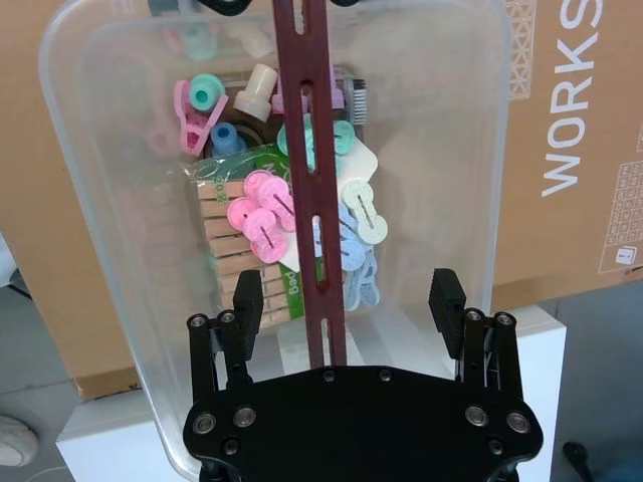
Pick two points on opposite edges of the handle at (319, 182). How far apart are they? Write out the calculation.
True span: about 1.7 cm
Edges: (292, 184), (336, 181)
Span in the image = sqrt((336 - 292)^2 + (184 - 181)^2) = 44 px
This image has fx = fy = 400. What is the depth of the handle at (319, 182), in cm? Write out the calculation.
Depth = focal length * true span / span in the image = 400 * 1.7 / 44 = 15.5 cm
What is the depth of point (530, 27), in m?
0.32
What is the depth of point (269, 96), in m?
0.29
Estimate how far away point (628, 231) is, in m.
0.41
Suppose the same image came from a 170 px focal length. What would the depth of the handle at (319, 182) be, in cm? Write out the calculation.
Depth = focal length * true span / span in the image = 170 * 1.7 / 44 = 6.6 cm
